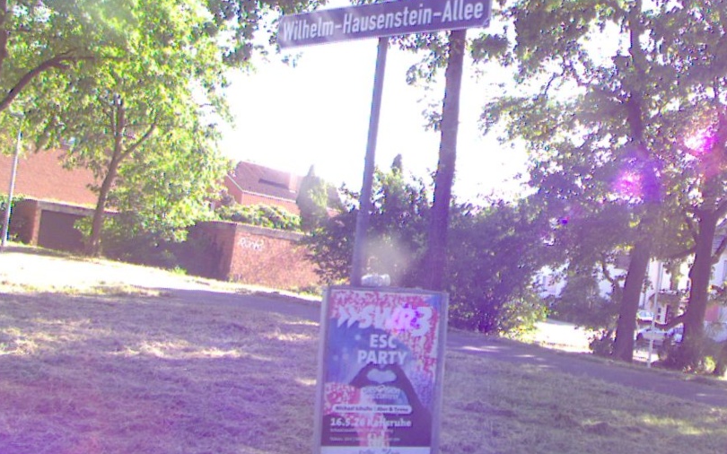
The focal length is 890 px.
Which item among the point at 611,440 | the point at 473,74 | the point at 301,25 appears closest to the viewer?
the point at 301,25

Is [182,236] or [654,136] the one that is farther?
[182,236]

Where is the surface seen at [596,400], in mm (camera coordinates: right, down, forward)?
(2720, 1943, 9997)

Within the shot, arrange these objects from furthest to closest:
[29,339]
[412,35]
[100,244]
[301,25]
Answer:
[100,244]
[29,339]
[301,25]
[412,35]

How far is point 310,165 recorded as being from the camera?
4426 centimetres

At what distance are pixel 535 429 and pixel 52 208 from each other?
39.3 metres

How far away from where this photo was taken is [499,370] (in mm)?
12620

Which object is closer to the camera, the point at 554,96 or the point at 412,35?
the point at 412,35

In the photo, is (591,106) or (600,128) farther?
(600,128)

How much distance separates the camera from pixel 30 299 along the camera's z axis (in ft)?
48.7

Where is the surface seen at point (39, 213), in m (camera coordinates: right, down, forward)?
(-14.61, -0.53, 43.12)

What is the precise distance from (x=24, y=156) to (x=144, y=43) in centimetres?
2306

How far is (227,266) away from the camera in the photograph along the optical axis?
33.6m

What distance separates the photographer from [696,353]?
917 inches

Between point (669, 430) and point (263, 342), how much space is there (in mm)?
5902

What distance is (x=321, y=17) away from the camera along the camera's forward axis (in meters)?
4.87

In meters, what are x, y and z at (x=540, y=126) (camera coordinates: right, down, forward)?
(5.55, -3.02, 27.33)

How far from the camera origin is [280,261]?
35.1m

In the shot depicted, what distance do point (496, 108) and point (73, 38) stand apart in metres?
10.2

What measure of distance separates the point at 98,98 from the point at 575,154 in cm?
1682

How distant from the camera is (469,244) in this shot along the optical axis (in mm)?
24787

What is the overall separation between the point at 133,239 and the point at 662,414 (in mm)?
26414

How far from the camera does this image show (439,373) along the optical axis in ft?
15.6
